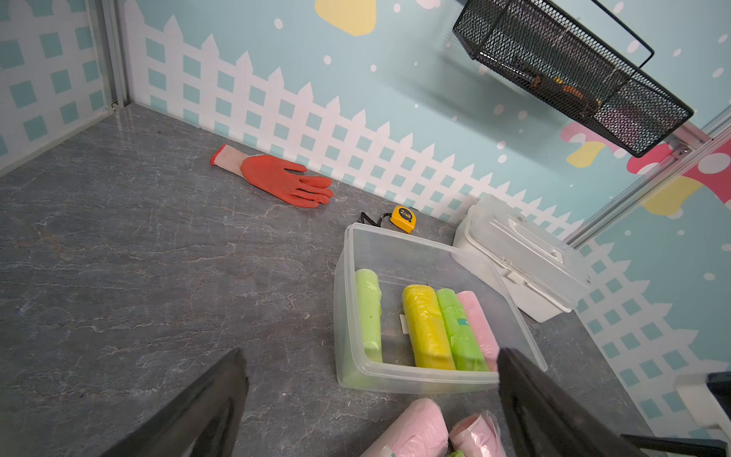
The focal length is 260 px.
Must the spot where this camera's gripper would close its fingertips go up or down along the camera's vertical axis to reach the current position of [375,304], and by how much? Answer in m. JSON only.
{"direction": "down", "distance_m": 0.056}

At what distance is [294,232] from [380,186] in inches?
11.82

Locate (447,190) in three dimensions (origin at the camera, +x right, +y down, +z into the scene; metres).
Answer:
(0.214, -0.078, 0.695)

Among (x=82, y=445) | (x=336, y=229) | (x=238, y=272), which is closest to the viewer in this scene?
(x=82, y=445)

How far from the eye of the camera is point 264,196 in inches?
18.53

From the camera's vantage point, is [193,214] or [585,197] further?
[585,197]

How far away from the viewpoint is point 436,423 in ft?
0.941

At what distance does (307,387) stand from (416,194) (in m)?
0.513

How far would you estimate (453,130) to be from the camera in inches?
23.35

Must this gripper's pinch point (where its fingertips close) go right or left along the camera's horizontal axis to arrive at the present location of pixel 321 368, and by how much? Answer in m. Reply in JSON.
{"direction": "left", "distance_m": 0.059}

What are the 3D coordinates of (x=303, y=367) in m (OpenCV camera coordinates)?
(-0.080, 0.166, 0.309)

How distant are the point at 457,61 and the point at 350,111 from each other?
23.3cm

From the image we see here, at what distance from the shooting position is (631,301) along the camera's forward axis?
0.661 m

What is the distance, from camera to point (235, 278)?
1.134 feet

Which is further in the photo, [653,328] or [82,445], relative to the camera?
[653,328]

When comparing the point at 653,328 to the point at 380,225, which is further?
the point at 653,328

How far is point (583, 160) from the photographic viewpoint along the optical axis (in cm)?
65.6

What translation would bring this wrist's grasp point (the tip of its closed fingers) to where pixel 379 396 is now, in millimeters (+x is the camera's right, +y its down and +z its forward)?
(13, 157, 229)

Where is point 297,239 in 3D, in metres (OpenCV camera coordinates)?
(-0.122, 0.029, 0.438)

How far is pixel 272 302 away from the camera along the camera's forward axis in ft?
1.136

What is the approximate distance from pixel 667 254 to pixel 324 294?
2.722 ft

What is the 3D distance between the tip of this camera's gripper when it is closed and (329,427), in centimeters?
25.0

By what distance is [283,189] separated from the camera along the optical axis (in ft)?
1.598

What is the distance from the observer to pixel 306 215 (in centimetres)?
48.7

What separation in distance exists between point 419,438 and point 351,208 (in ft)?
1.288

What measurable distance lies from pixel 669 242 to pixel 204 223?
1.014m

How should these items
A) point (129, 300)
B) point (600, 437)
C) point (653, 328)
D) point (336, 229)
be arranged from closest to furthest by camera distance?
point (600, 437) → point (129, 300) → point (336, 229) → point (653, 328)
